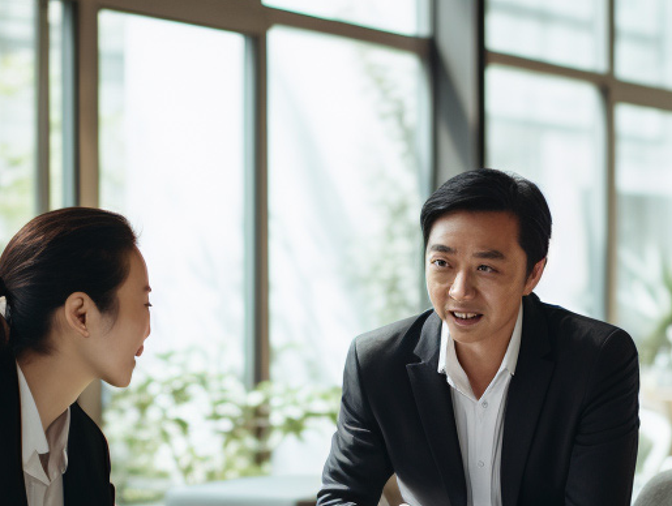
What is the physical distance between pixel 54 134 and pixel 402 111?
6.05 ft

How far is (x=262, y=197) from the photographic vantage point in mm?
5194

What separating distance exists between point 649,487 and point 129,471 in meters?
2.70

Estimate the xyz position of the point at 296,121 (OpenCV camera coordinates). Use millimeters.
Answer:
(-149, -504, 5429)

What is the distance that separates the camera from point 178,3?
4876 millimetres

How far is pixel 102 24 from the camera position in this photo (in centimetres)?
467

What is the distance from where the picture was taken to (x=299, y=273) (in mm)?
5389

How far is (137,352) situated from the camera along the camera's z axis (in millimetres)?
2071

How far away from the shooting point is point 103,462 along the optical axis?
6.98 ft

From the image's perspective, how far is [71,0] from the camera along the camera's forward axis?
4544 millimetres

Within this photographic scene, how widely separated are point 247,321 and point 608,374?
2.85m

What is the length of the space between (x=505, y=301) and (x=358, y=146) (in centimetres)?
325

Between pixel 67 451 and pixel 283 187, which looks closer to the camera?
pixel 67 451

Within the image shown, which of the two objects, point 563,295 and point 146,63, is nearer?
point 146,63

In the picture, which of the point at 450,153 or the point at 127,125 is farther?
the point at 450,153

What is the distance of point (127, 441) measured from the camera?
4.74m

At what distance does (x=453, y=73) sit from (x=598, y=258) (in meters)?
1.51

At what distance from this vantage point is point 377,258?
226 inches

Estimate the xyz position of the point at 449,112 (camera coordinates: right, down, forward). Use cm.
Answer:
(49, -59, 594)

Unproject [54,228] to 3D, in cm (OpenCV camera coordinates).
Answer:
(-40, -3, 201)

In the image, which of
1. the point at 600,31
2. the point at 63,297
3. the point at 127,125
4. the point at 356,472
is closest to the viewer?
the point at 63,297

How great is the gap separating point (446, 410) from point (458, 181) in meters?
0.42

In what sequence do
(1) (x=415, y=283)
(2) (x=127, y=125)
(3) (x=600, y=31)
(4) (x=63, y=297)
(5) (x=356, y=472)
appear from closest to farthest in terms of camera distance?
(4) (x=63, y=297) < (5) (x=356, y=472) < (2) (x=127, y=125) < (1) (x=415, y=283) < (3) (x=600, y=31)
